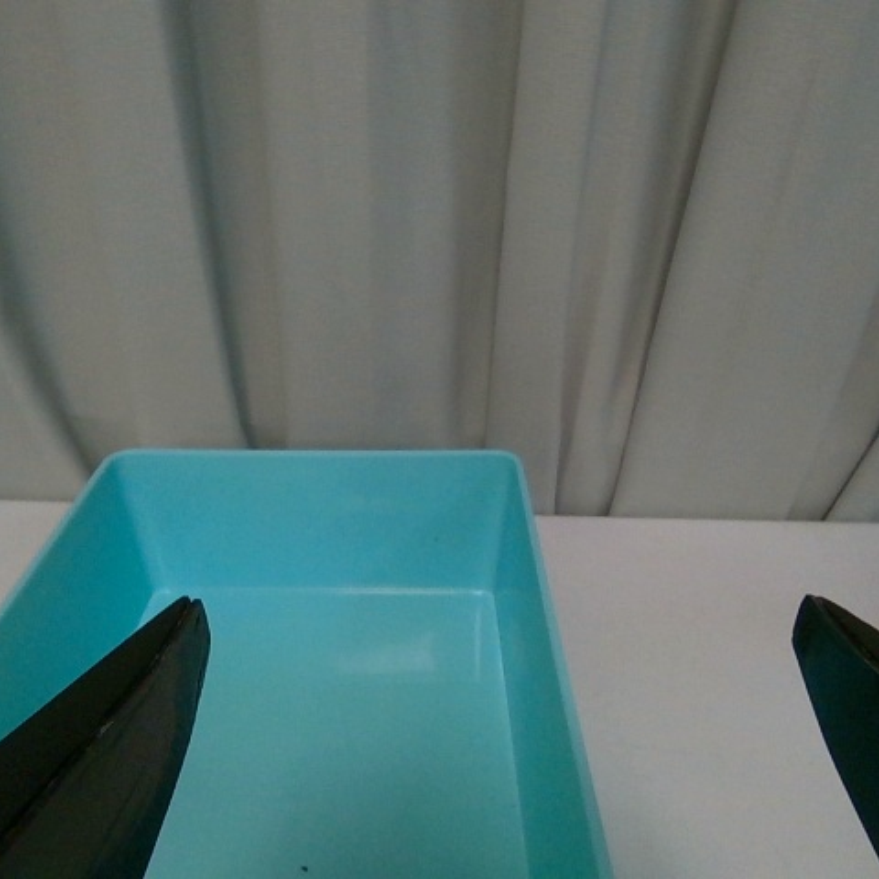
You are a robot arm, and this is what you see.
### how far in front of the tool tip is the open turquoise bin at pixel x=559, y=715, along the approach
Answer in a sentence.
Projected onto the approach axis, the distance from the fingertips to the open turquoise bin at pixel x=559, y=715 comes to 4.0 in.

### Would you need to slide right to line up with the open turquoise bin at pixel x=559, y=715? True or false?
True

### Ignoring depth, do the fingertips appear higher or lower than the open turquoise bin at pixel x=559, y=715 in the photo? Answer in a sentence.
In the photo, the fingertips appear higher than the open turquoise bin at pixel x=559, y=715.

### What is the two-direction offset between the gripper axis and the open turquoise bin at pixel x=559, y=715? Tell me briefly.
Move 1.6 in right and 5.7 in down.

